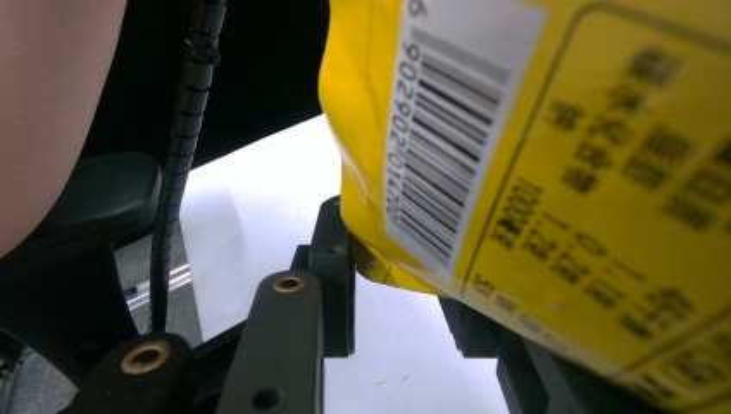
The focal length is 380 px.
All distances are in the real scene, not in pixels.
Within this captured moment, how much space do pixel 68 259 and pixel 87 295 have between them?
42 mm

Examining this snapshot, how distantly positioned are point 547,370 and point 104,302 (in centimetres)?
33.8

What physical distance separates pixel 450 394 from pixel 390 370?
1.33 inches

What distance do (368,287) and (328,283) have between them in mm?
165

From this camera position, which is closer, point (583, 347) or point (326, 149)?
point (583, 347)

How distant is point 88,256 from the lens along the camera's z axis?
0.267 metres

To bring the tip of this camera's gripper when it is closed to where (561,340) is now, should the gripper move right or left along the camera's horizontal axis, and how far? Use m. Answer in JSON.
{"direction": "right", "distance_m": 0.022}

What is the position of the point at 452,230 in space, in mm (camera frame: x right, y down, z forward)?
(15, 4, 63)

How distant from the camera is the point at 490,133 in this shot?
5.0 centimetres

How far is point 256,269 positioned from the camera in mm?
276

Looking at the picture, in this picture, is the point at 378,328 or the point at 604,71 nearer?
the point at 604,71

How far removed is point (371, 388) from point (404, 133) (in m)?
0.177

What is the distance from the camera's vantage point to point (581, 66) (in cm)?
4.0

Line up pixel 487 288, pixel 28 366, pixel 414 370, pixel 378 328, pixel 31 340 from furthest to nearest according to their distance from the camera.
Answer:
pixel 28 366
pixel 31 340
pixel 378 328
pixel 414 370
pixel 487 288

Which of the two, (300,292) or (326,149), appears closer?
(300,292)

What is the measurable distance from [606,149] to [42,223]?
11.07 inches

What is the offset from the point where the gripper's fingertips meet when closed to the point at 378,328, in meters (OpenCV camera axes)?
(0.000, 0.064, 0.112)

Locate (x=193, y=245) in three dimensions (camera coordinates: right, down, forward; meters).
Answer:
(-0.140, 0.031, 0.309)

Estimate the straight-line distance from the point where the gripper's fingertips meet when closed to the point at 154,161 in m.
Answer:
0.237

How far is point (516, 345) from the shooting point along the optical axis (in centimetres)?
8.1

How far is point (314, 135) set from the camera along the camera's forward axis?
1.263ft

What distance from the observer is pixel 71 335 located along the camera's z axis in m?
0.295

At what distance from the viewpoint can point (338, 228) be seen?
3.83 inches

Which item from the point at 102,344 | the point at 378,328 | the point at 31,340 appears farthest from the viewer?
the point at 102,344

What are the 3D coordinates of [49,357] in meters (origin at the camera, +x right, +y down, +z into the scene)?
(-0.258, 0.123, 0.305)

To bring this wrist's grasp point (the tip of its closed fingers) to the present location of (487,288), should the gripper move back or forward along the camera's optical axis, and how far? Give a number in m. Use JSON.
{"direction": "back", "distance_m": 0.049}

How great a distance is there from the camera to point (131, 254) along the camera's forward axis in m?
1.168
